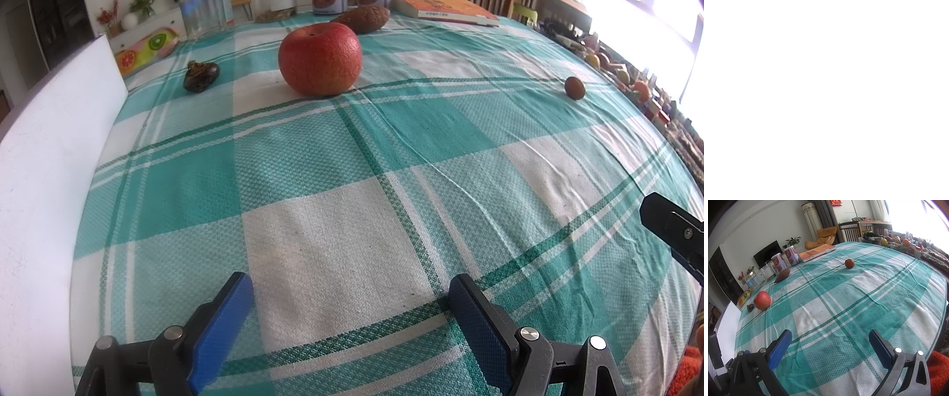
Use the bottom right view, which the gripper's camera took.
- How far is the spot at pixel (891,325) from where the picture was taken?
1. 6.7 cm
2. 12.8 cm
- 2
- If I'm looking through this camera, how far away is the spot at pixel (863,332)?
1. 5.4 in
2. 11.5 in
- 1
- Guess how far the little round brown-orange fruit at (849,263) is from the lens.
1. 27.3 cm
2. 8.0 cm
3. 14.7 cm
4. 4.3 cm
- 1
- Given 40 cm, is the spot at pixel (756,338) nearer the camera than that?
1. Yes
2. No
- 1
